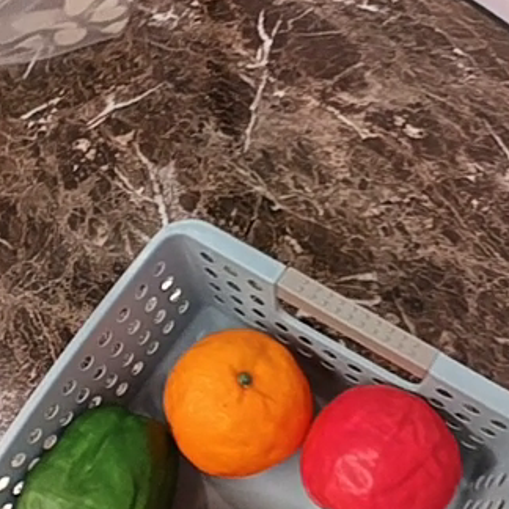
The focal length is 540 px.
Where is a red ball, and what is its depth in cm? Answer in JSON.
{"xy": [382, 467], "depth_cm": 21.6}
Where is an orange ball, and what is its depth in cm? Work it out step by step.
Pixel: (238, 402)
Edges: (204, 337), (269, 467)
Span in the image = sqrt((269 - 204)^2 + (467 - 337)^2) = 145 px
Physical span ≈ 6.9 cm
Depth = focal length * physical span / span in the image = 540 * 6.9 / 145 = 25.7 cm
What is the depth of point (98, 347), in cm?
24.3
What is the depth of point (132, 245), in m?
0.348
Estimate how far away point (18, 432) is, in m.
0.212
